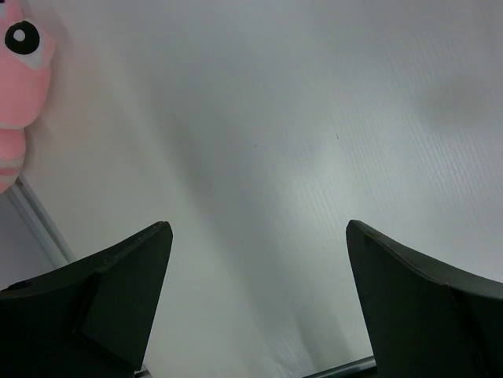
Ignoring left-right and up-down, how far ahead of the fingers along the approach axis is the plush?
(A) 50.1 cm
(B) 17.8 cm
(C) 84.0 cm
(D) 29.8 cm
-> (B)
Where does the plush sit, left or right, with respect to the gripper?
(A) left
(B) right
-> (A)
